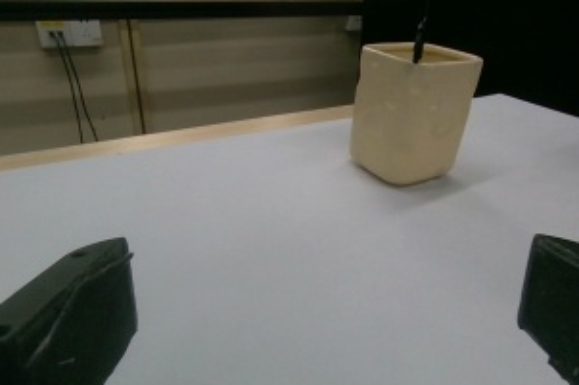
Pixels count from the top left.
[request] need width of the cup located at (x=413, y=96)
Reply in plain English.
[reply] Measured across, the cup located at (x=413, y=96) comes to 0.097 metres.
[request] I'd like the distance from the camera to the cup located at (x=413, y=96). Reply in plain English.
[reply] The distance between the camera and the cup located at (x=413, y=96) comes out to 0.327 metres.
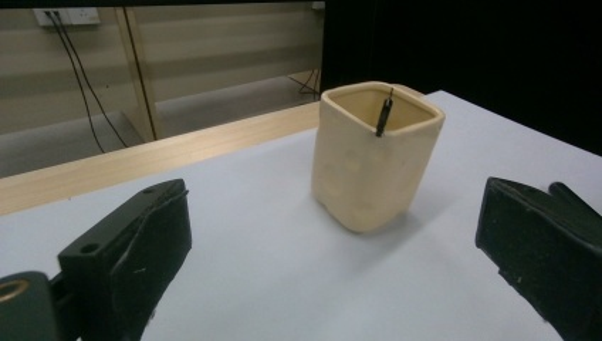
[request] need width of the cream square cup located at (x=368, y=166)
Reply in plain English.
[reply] Measured across, the cream square cup located at (x=368, y=166) comes to 0.097 metres.
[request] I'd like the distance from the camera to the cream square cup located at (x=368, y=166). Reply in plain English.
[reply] The distance between the camera and the cream square cup located at (x=368, y=166) comes out to 0.229 metres.
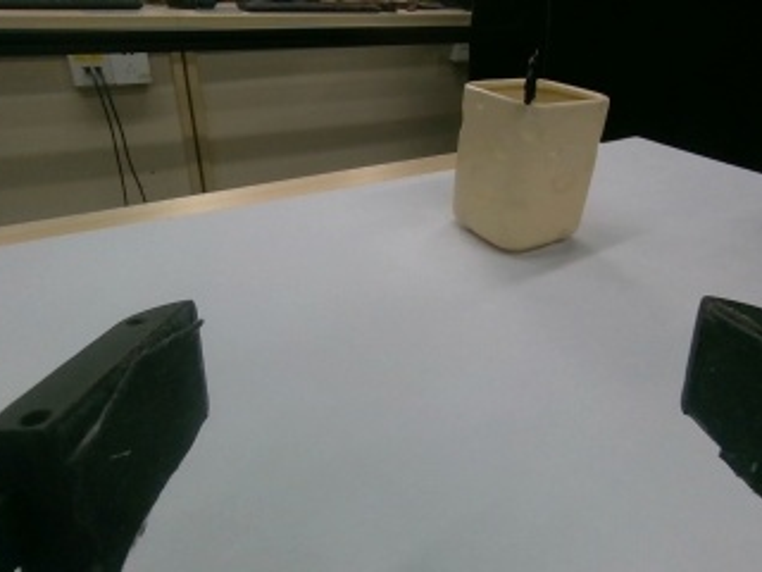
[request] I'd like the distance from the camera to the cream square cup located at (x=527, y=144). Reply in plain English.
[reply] The distance between the camera and the cream square cup located at (x=527, y=144) comes out to 0.336 metres.
